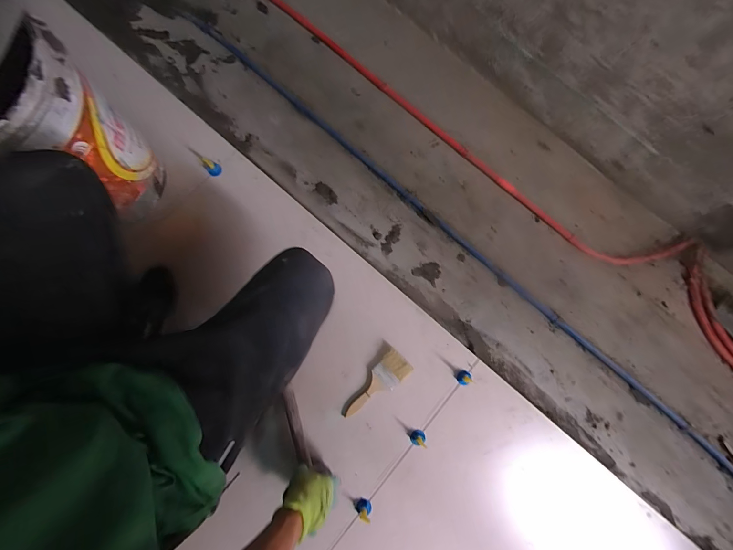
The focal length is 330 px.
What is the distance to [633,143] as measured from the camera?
783mm

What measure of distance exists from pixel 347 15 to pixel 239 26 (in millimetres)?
302

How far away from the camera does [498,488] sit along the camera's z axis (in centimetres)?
72.4

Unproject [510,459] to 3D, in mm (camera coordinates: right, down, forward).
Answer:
(319, 407, 737)

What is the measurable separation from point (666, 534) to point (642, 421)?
233 millimetres

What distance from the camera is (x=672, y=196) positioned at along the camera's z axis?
0.813 metres

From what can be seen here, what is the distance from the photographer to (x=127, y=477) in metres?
0.278

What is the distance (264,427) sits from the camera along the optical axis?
0.721 meters

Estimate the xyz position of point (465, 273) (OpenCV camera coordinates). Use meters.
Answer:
(0.254, -0.004, 0.851)

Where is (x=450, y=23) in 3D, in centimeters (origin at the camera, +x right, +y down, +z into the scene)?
(21.6, -64.9, 85.9)

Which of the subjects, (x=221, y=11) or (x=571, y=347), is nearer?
(x=571, y=347)

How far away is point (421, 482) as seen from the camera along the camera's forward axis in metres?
0.713

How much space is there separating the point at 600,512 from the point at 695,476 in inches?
9.74

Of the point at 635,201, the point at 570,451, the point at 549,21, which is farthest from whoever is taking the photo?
the point at 635,201

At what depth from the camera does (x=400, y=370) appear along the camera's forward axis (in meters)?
0.753

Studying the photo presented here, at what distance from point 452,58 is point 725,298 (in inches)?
37.37

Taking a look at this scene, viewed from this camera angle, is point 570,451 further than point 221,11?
No

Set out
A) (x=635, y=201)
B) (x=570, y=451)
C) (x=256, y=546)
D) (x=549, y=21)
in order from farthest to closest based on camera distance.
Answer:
1. (x=635, y=201)
2. (x=570, y=451)
3. (x=549, y=21)
4. (x=256, y=546)

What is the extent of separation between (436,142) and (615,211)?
51.0cm

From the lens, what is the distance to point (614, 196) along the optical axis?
895 millimetres

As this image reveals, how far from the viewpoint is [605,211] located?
884 millimetres

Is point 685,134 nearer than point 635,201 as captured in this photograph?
Yes

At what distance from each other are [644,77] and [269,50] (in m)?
0.875
